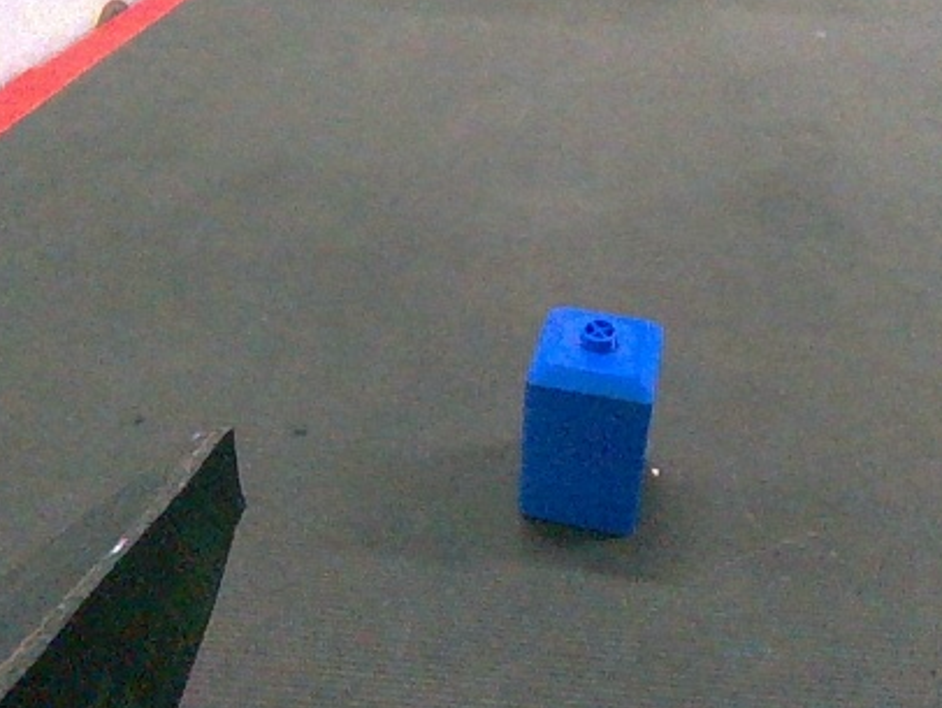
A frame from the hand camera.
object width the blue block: 45mm
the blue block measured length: 85mm
